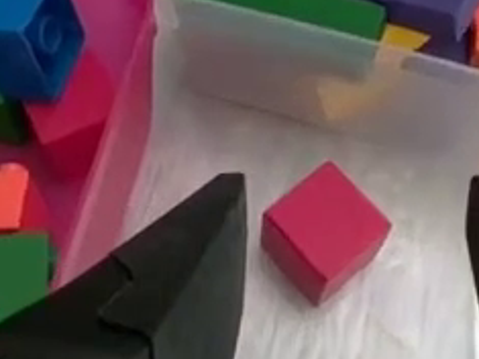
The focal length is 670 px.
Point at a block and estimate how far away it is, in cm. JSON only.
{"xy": [323, 229], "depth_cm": 21.1}
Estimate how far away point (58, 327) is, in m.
0.061
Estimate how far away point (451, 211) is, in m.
0.248
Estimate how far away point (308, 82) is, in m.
0.235
